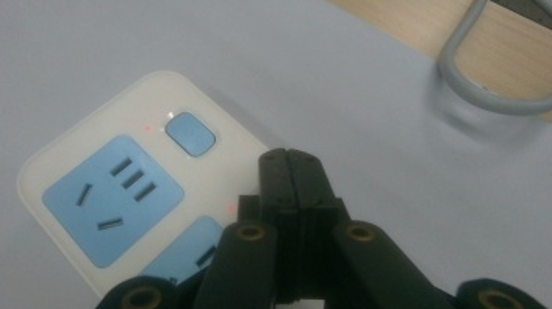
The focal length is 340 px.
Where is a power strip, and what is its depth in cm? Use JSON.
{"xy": [133, 184], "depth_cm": 11.1}
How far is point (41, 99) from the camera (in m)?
0.157
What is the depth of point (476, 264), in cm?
13.6
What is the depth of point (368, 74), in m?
0.173
